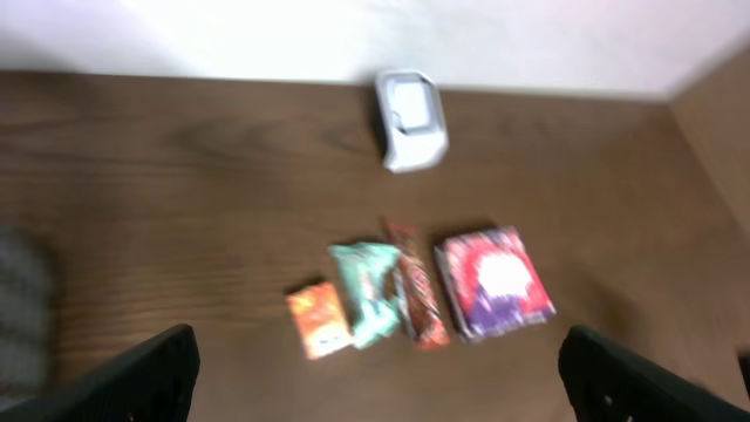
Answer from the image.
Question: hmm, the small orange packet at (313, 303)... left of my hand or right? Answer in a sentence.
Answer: With the gripper as reference, the small orange packet at (313, 303) sits to the left.

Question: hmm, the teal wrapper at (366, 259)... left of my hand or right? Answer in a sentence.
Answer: With the gripper as reference, the teal wrapper at (366, 259) sits to the left.

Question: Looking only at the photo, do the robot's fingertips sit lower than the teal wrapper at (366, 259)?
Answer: Yes.

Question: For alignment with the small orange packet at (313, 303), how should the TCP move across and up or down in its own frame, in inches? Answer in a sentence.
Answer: To line the gripper up with the small orange packet at (313, 303) in its own frame, it should move 2.9 inches left and 8.4 inches down.

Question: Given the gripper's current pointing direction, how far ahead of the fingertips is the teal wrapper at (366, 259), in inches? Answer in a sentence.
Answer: In the pointing direction, the distance still to close between the jaws and the teal wrapper at (366, 259) is 12.6 inches.

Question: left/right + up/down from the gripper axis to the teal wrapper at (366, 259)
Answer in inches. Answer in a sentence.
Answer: The sideways and vertical offset from the gripper's axis to the teal wrapper at (366, 259) is 0.6 inches left and 7.2 inches down.

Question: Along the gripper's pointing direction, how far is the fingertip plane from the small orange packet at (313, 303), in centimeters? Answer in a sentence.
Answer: Moving straight along its axis, the tool tip reaches the level of the small orange packet at (313, 303) after 27.3 centimeters.

